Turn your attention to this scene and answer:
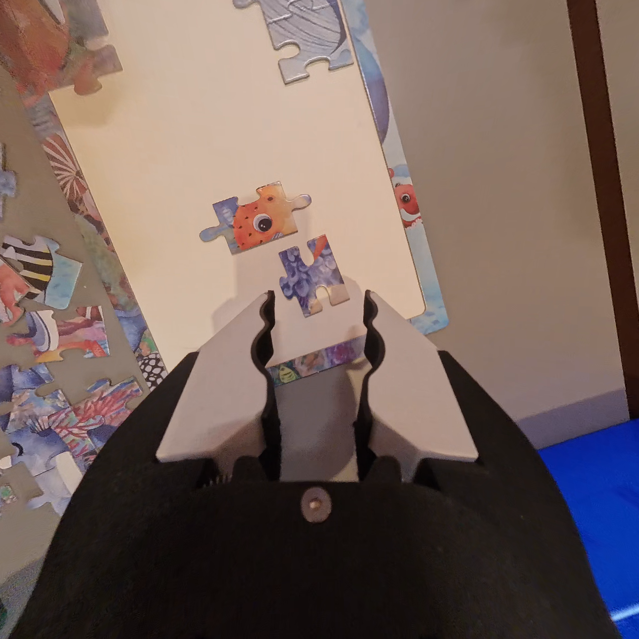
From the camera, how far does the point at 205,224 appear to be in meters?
0.177

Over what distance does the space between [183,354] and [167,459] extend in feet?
0.456

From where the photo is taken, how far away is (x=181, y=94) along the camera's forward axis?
0.167 m

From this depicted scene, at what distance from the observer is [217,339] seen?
97mm

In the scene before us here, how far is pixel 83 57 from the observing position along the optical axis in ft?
0.527

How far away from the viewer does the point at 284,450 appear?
7.83 inches

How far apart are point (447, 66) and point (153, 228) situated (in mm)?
220

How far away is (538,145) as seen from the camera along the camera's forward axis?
187 mm

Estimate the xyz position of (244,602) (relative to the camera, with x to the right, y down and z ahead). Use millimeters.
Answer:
(-11, 41, 39)

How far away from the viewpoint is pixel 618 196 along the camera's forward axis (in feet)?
0.640

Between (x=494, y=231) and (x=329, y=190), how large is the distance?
0.121 metres

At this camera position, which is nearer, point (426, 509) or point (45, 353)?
point (426, 509)

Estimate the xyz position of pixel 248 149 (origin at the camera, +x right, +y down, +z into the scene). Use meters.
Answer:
(-0.046, -0.110, 0.174)

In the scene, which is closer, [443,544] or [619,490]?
[443,544]

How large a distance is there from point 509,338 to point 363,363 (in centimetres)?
11.2

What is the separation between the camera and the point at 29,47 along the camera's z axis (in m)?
0.158

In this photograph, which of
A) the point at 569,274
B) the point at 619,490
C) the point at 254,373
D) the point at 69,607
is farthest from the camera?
the point at 569,274

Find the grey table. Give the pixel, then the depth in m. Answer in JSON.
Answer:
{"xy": [484, 173], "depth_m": 0.186}
